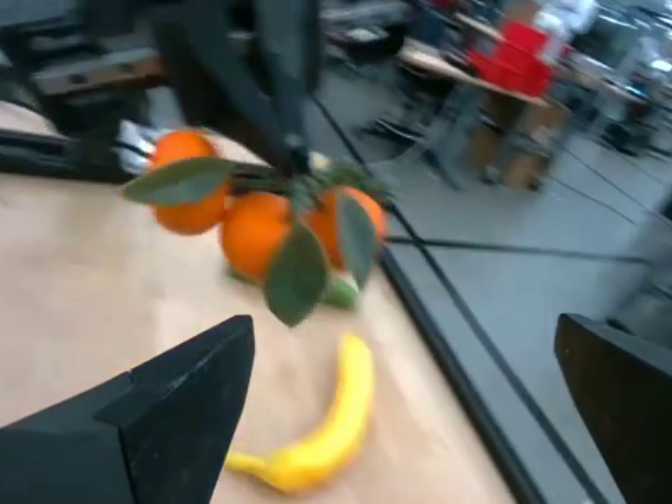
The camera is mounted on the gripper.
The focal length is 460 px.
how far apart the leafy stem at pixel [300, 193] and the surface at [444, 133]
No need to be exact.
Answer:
3.4 m
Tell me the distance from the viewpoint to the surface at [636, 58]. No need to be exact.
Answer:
4.5 m
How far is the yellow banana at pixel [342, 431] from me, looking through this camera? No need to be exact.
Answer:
0.4 m
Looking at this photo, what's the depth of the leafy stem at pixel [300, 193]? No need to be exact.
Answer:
0.2 m
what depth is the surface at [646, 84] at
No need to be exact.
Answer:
4.6 m
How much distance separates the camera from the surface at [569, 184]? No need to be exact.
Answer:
4.2 m
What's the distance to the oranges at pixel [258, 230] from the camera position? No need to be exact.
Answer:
0.2 m
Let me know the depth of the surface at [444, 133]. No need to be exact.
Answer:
3.4 m
